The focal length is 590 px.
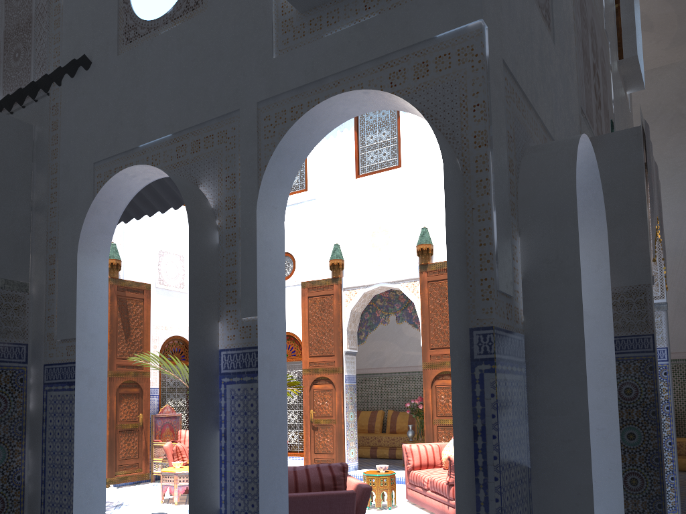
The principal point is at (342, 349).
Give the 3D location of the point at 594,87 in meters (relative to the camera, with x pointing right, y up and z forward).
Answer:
(1.55, 1.61, 3.61)

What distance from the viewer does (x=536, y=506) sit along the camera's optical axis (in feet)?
5.98

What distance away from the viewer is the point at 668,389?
12.7 ft

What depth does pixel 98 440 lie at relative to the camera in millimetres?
2444

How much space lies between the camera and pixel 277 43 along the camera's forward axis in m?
2.10

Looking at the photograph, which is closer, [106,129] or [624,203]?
[106,129]

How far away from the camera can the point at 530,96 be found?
83.5 inches

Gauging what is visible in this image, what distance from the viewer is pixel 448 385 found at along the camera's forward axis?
6524 mm

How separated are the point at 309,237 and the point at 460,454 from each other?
648 centimetres

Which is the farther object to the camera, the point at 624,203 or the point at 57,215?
the point at 624,203

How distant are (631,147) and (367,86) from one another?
6.20 feet

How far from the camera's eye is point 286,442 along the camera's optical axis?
196 cm

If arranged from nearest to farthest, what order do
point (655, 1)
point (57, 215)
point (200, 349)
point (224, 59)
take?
1. point (200, 349)
2. point (224, 59)
3. point (57, 215)
4. point (655, 1)

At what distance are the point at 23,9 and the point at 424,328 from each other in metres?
4.74

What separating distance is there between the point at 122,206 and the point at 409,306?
5.04 m

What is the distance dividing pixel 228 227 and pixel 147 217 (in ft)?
20.0

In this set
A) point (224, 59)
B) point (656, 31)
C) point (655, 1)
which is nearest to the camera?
point (224, 59)

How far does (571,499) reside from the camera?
1771 millimetres

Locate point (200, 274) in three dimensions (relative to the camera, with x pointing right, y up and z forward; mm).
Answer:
(-511, 271, 2106)

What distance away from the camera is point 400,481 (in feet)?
22.4

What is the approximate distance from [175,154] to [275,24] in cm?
62

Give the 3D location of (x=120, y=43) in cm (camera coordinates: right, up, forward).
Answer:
(-98, 135, 259)

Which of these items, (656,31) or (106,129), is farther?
(656,31)
